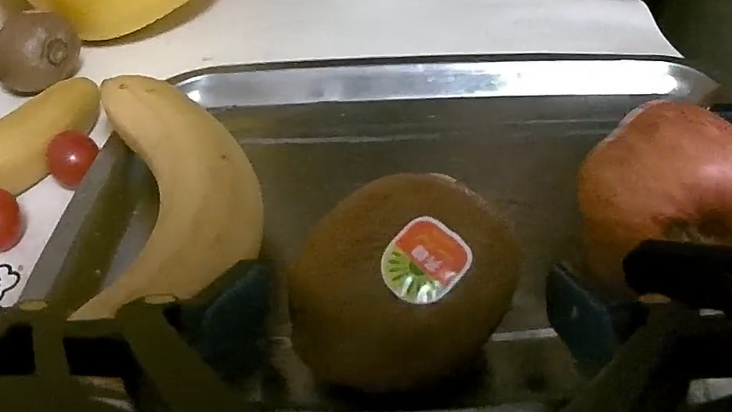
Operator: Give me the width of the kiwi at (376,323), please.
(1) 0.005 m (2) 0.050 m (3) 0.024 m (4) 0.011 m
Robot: (2)
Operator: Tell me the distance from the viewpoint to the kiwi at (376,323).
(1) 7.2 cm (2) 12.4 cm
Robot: (2)
